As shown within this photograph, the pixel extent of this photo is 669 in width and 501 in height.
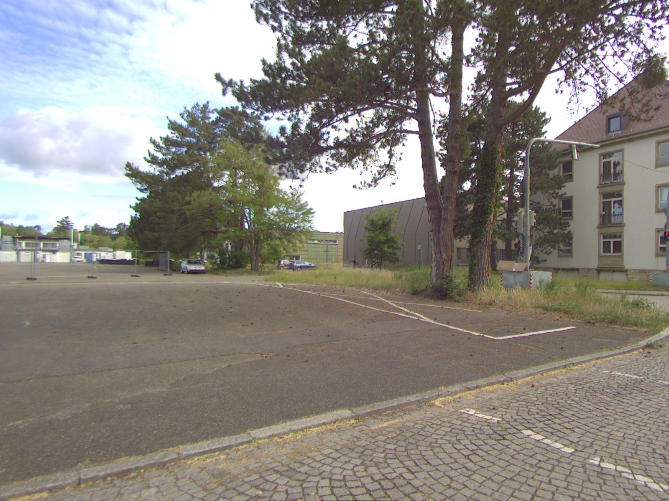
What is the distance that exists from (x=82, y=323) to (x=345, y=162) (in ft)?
25.2

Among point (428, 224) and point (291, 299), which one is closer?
point (291, 299)

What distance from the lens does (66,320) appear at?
827 cm

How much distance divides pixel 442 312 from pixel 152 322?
645cm

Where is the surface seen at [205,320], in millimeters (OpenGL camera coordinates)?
(-2612, -1381, -8561)

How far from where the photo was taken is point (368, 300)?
1229cm

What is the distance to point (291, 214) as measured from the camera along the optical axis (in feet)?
133

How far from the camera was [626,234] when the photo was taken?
33.6 metres

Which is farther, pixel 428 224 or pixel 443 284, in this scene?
pixel 428 224

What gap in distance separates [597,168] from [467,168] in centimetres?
1159

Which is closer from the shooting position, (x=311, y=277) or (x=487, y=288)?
(x=487, y=288)

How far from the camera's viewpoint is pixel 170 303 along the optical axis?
1069 cm

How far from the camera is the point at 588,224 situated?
36.5 m

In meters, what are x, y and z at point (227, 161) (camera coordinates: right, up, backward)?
(-11.36, 9.18, -45.07)

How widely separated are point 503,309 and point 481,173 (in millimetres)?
5418

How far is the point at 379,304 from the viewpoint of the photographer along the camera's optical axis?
11.6 metres

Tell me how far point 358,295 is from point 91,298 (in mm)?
7421

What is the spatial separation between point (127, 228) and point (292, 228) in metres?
18.6

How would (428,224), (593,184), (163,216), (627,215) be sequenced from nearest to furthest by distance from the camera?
(428,224), (627,215), (593,184), (163,216)

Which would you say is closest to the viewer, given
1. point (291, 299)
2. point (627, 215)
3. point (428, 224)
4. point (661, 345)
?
point (661, 345)

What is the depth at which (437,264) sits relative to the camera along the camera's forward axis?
1466cm

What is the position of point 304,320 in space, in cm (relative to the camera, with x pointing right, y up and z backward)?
(-63, -144, -888)

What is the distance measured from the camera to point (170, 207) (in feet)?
145
